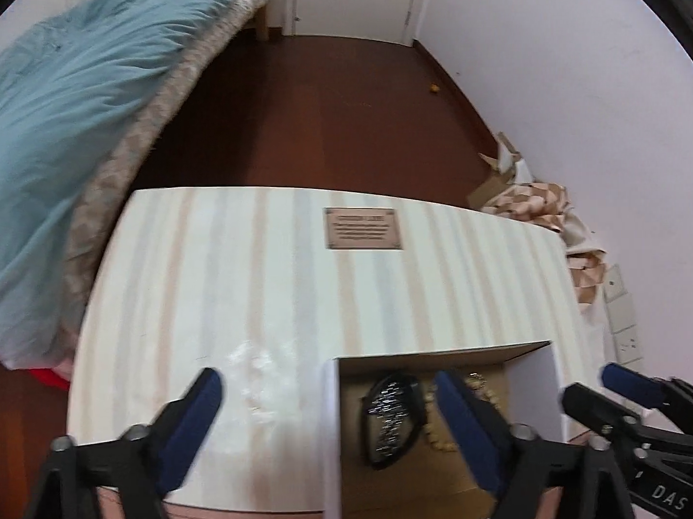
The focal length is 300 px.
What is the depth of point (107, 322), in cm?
22.5
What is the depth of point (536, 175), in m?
0.81
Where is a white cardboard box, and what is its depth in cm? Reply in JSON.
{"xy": [426, 496], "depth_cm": 19.0}
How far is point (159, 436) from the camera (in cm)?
6.8
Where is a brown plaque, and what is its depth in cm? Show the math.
Location: (351, 228)
Edges: (326, 228), (398, 228)
Apparent size = 398 - 326 = 72 px
True size ≈ 7.4 cm
Distance from the camera = focal length * true size / apparent size = 300 * 7.4 / 72 = 30.8 cm
